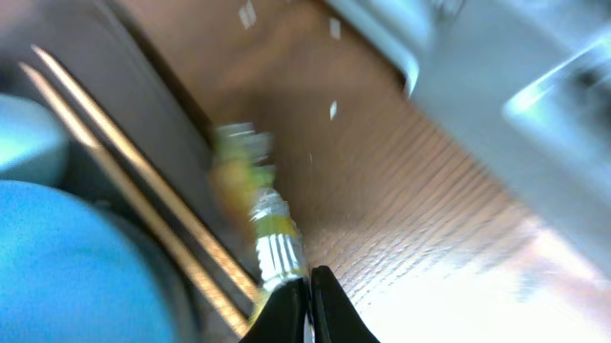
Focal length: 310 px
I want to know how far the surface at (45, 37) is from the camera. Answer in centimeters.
21.4
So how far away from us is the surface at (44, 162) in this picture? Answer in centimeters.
19.9
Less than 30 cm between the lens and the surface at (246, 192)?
yes
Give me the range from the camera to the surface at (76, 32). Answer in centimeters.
21.0
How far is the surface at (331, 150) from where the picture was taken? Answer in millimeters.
180
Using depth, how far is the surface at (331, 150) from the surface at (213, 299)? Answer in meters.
0.112
